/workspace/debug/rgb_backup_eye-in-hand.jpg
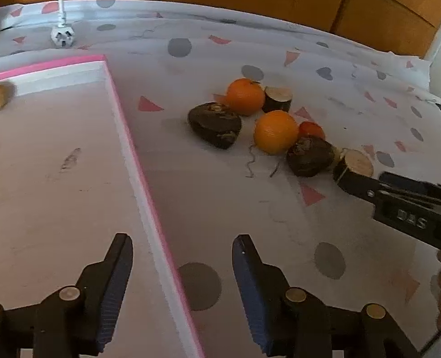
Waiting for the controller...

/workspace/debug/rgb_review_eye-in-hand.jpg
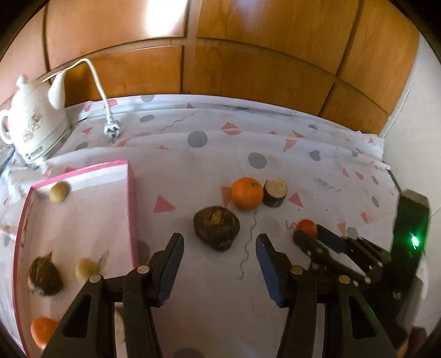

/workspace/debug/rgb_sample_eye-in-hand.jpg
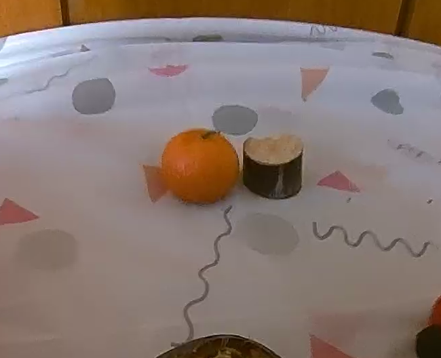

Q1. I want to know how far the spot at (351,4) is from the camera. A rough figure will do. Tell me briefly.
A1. Approximately 447 millimeters.

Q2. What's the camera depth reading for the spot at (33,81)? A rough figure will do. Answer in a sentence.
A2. It's roughly 337 millimeters from the lens.

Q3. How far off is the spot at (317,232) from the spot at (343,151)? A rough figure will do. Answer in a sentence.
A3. They're about 87 millimeters apart.

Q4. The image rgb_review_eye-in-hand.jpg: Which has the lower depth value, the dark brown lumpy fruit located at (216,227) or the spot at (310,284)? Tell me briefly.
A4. Looks like the spot at (310,284).

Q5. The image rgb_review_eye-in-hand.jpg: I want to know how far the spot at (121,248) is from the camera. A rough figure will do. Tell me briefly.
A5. 146 millimeters from the camera.

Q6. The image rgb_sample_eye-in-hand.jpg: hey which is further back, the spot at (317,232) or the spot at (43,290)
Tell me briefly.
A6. The spot at (317,232), I'd say.

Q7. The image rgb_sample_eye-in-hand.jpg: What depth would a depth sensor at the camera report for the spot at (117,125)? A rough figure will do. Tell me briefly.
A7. Depth: 269 millimeters.

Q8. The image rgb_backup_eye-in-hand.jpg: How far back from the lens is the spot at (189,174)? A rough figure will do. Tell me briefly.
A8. 213 millimeters.

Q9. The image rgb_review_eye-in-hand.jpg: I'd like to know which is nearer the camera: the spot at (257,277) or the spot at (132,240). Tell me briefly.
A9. The spot at (132,240).

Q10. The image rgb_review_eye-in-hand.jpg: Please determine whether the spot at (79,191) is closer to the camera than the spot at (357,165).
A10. Yes.

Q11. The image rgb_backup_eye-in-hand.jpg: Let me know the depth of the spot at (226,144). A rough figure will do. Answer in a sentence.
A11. It's about 236 millimeters away.

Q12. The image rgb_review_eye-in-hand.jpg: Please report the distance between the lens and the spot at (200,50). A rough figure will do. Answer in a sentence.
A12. The camera is 261 millimeters from the spot at (200,50).

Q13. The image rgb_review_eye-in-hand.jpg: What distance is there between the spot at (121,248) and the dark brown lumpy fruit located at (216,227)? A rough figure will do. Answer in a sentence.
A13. I'd say 102 millimeters.

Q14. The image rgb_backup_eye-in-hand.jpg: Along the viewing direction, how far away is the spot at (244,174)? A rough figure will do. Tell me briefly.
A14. Approximately 228 millimeters.

